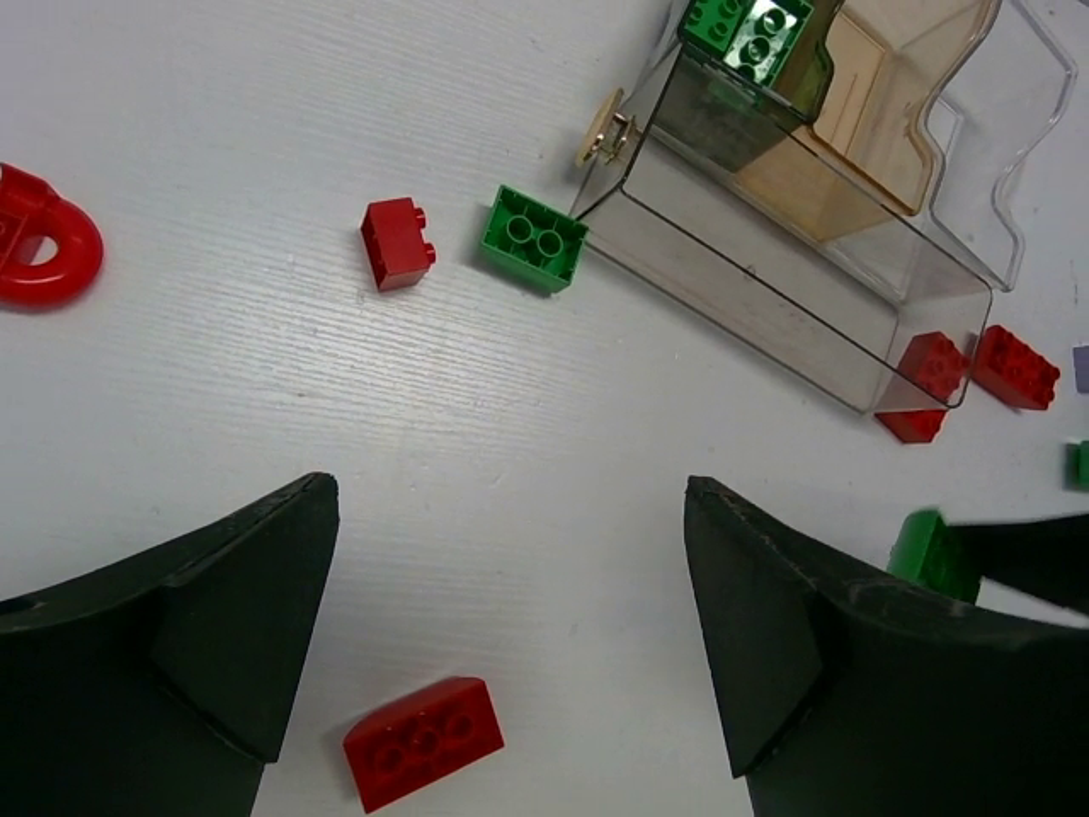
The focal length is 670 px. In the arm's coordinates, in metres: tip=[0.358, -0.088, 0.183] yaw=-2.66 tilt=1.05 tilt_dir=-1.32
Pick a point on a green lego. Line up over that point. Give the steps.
Green lego: at (535, 242)
Going straight down, the gripper lands at: (381, 492)
Error right in the image ≈ 0.063 m
Error up in the image ≈ 0.118 m
Image right, in the arm's axes = (cos(yaw), sin(yaw)) = (cos(-2.66), sin(-2.66)) = (-0.886, -0.463)
Image up, in the arm's axes = (-sin(yaw), cos(yaw)) = (0.463, -0.886)
Move = error right * image right + error up * image up = 0.063 * (-0.886, -0.463) + 0.118 * (0.463, -0.886) = (-0.001, -0.134) m
New position = tip + move = (0.358, -0.088) + (-0.001, -0.134) = (0.357, -0.222) m
Length of the move = sqrt((-0.001)^2 + (-0.134)^2) = 0.134 m
Lined up before moving (within 0.02 m)? 0.134 >= 0.02, so no
